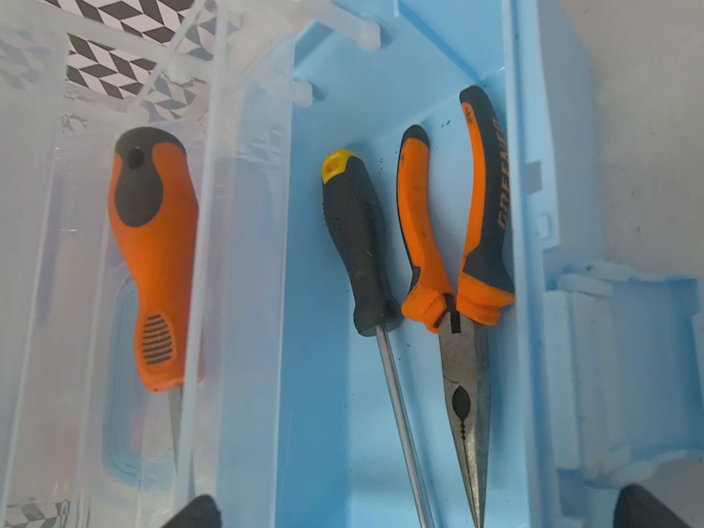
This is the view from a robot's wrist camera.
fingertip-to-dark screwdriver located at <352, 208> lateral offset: 1.6 cm to the left.
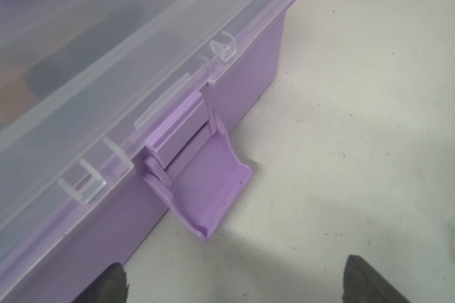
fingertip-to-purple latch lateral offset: 1.1 cm to the left.
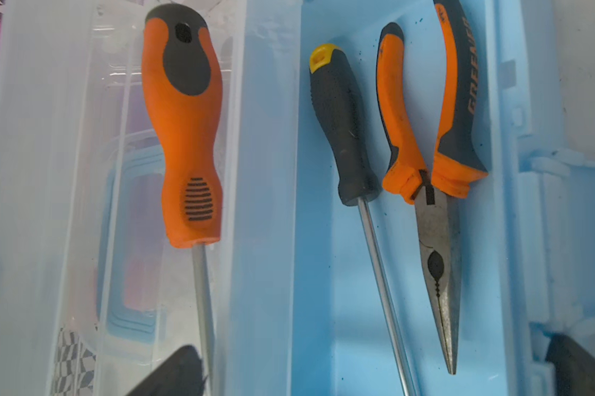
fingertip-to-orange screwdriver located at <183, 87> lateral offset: 5.9 cm to the left.
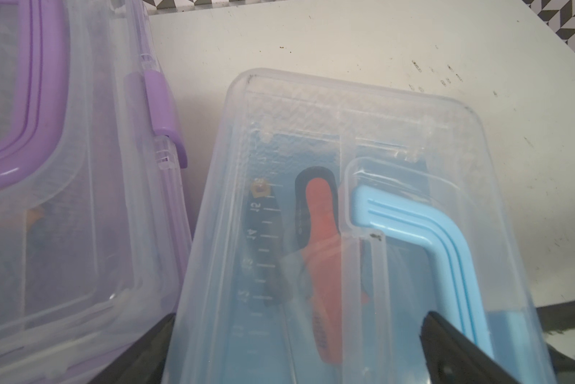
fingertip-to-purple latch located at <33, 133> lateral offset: 10.1 cm to the left.
